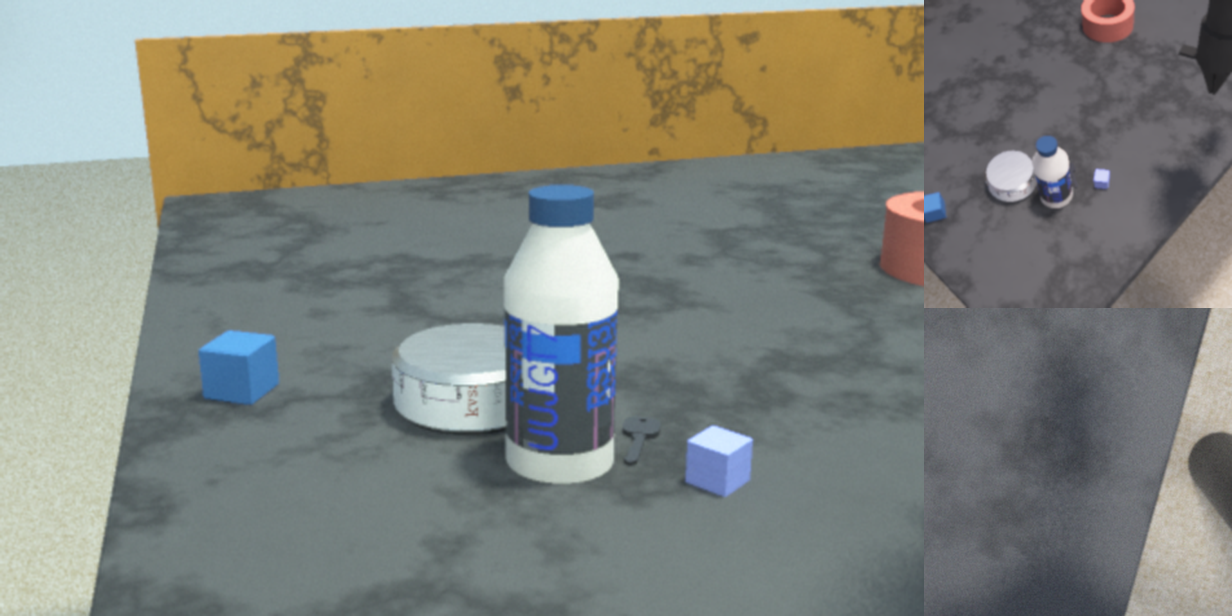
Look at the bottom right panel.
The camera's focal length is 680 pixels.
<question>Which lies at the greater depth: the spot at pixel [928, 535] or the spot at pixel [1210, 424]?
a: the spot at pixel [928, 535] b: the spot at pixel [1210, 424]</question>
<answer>b: the spot at pixel [1210, 424]</answer>
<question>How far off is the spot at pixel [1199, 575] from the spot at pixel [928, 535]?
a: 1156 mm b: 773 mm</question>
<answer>b: 773 mm</answer>
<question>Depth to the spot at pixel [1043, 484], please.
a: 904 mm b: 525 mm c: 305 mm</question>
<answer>c: 305 mm</answer>
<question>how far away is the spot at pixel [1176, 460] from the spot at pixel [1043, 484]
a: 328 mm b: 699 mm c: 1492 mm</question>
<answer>b: 699 mm</answer>
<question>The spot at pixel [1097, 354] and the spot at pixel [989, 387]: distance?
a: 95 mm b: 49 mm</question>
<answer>b: 49 mm</answer>
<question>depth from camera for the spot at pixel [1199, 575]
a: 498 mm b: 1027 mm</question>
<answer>b: 1027 mm</answer>
